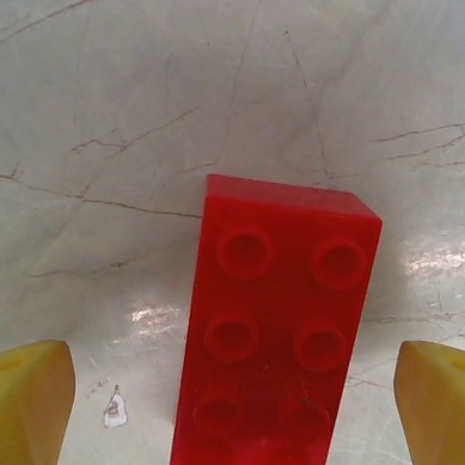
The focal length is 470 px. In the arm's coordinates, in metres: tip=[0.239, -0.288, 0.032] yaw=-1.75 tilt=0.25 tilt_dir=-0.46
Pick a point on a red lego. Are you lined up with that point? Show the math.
Red lego: at (287, 252)
Spot straight below the gripper: (235, 366)
Offset right in the picture ≈ 0.009 m
Offset up in the picture ≈ 0.026 m
Picture right, in the arm's axes = (cos(yaw), sin(yaw)) = (cos(-1.75), sin(-1.75)) = (-0.178, -0.984)
Picture up, in the arm's axes = (-sin(yaw), cos(yaw)) = (0.984, -0.178)
Move = offset right · picture right + offset up · picture up = 0.009 · (-0.178, -0.984) + 0.026 · (0.984, -0.178) = (0.024, -0.013) m
Goal = tip + move = (0.239, -0.288) + (0.024, -0.013) = (0.263, -0.301) m
Distance to move = √(0.024² + (-0.013)²) = 0.027 m
Lined up (within 0.02 m)? 0.027 ≥ 0.02, so no
